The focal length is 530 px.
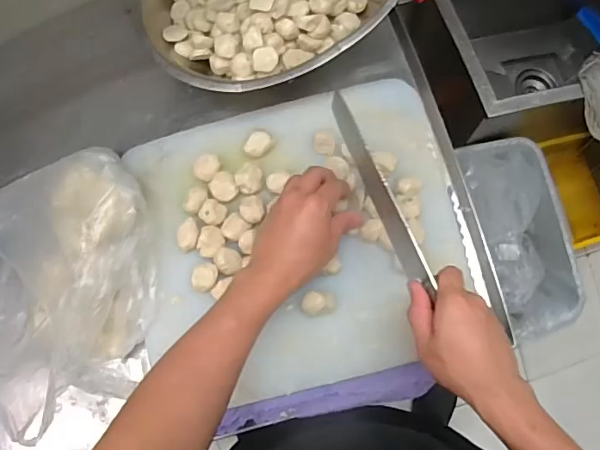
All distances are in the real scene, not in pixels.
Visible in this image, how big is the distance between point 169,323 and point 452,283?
0.33m

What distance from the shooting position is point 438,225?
607mm

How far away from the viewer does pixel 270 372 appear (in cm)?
58.7

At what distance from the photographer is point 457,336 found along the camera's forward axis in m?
0.43

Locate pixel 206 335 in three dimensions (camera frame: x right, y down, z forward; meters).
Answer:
(-0.086, 0.097, 0.466)

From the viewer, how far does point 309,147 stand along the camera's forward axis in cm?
63.2

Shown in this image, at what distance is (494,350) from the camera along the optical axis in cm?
42.2

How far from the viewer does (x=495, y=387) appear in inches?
16.05

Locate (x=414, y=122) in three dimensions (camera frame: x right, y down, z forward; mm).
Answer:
(138, -129, 634)

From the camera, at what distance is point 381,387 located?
579mm

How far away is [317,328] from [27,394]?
1.191ft

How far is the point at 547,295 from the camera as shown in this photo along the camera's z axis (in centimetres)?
100.1

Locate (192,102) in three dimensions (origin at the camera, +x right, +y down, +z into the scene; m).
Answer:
(-0.148, -0.169, 0.703)

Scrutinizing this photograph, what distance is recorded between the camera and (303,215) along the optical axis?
1.708ft
